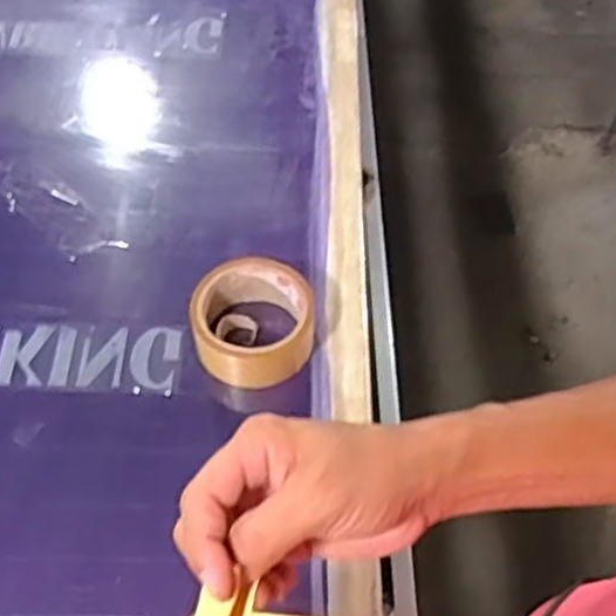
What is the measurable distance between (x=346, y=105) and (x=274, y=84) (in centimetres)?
7.7

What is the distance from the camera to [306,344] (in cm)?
60.9

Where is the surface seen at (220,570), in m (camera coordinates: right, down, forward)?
(-0.038, 0.113, 0.342)

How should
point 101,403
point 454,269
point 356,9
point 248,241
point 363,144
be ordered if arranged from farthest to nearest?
1. point 454,269
2. point 356,9
3. point 363,144
4. point 248,241
5. point 101,403

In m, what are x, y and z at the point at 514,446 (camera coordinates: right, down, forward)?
(0.104, 0.070, 0.398)

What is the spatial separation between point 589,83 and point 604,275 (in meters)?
0.535

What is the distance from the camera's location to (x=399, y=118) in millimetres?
1803

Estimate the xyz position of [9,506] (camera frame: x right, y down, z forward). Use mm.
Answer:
(-211, 140, 562)

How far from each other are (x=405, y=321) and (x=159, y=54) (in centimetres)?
95.1

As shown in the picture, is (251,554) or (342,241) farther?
(342,241)

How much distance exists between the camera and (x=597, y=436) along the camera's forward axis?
407mm

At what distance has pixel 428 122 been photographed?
1.825 meters

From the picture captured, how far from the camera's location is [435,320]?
1645 millimetres

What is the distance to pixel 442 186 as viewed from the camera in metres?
1.775

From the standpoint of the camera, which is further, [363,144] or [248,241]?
[363,144]

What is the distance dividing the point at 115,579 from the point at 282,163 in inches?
15.33

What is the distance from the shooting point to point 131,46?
81.9cm

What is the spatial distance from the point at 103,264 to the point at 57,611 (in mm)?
279

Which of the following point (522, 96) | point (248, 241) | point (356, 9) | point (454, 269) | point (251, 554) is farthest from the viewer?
point (522, 96)

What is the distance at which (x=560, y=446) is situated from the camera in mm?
404

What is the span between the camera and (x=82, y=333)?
63.9 cm

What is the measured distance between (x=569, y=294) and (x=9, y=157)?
126.1 cm

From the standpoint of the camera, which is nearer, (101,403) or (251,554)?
(251,554)
